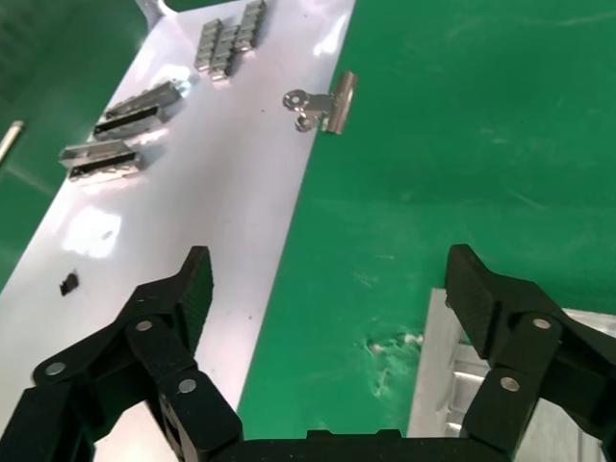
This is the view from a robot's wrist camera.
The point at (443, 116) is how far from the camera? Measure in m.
About 0.358 m.
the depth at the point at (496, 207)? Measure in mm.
Depth: 303 mm.
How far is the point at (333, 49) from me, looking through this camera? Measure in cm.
It's 62.2 cm away.
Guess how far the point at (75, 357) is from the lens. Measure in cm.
Somewhere near 9.9 cm.
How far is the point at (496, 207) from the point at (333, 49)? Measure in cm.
They're about 41.8 cm apart.
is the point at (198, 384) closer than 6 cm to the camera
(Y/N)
N
